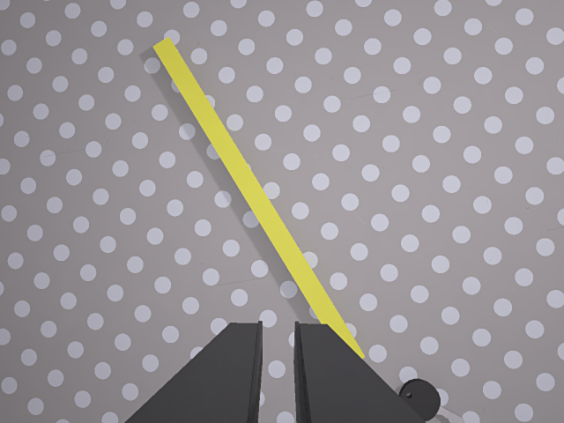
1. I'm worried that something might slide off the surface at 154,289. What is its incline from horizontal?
About 0 deg
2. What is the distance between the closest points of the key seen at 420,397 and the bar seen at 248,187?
About 3.6 cm
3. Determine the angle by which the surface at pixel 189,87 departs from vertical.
About 90 deg
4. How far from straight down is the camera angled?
About 4 deg
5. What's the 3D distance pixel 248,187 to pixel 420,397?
About 19.2 cm
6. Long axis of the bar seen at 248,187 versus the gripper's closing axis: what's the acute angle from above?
About 58 deg
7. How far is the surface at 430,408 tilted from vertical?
About 90 deg
